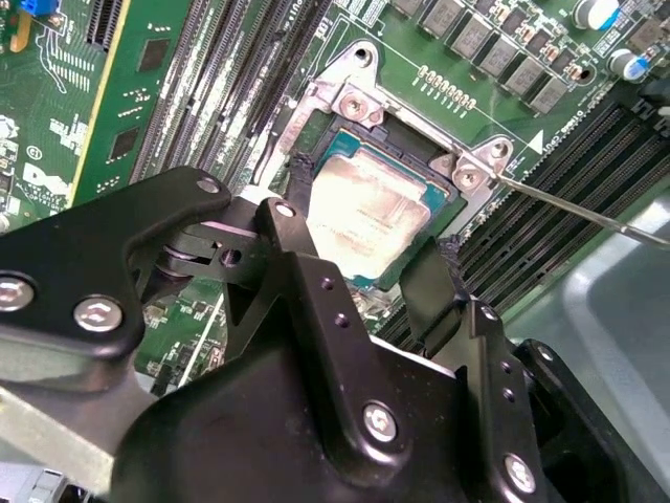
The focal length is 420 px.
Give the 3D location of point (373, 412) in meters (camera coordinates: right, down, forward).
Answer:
(0.006, 0.025, 0.063)

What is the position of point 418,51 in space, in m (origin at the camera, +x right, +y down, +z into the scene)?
(0.026, -0.059, 0.124)

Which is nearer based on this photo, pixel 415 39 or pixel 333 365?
pixel 333 365

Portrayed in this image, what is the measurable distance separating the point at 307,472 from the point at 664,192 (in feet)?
0.54

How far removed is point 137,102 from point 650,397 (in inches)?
7.05

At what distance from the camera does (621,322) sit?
0.15 meters

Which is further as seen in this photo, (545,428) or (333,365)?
(545,428)

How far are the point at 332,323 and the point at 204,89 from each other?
0.306ft

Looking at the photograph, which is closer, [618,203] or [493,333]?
[493,333]

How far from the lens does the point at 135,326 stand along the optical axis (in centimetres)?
6.3

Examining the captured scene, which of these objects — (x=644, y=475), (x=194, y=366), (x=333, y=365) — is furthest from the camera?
(x=194, y=366)

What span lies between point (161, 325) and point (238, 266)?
10.9cm

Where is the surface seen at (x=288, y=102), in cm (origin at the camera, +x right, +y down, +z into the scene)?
(-1.4, -4.7, 13.3)

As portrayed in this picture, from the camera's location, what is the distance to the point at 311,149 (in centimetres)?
14.1

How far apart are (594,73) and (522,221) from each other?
0.05 meters

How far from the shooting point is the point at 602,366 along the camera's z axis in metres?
0.14

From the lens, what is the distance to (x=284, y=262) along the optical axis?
91mm

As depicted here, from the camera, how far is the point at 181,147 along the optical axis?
14.1 centimetres

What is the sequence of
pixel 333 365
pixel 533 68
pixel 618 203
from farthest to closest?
pixel 618 203
pixel 533 68
pixel 333 365

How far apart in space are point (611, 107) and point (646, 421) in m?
0.10

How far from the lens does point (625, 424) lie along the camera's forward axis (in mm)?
129

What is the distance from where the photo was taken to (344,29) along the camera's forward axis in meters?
0.12

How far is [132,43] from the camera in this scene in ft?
0.33
